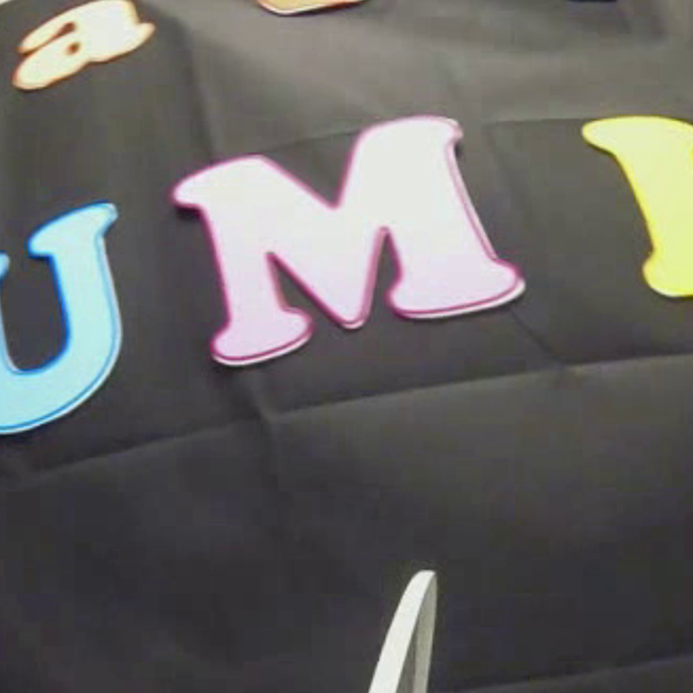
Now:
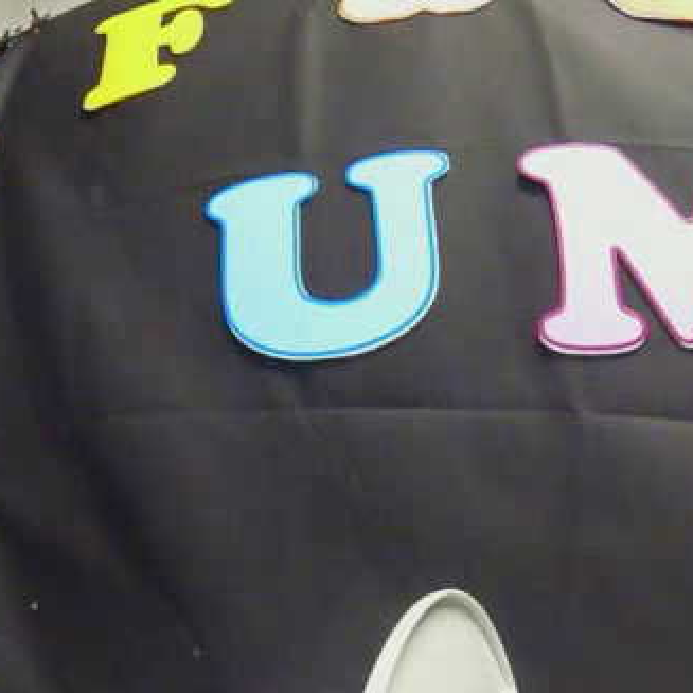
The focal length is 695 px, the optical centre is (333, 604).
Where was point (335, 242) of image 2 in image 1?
[30, 312]
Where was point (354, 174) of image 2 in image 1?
[36, 244]
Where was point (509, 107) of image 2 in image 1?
[164, 140]
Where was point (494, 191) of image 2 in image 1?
[159, 227]
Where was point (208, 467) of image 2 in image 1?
out of view
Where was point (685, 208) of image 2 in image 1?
[330, 196]
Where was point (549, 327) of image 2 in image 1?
[220, 344]
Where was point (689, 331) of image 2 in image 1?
[351, 312]
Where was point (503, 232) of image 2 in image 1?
[171, 264]
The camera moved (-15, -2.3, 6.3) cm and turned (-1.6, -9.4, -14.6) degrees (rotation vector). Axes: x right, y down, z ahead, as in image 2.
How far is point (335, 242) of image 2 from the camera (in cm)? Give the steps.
In image 1: (30, 312)
Lens distortion: too large to triangulate
Depth by eye ≈ 73.8 cm
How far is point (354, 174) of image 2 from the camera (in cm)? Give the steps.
In image 1: (36, 244)
Lens distortion: too large to triangulate
Depth by eye ≈ 70.9 cm
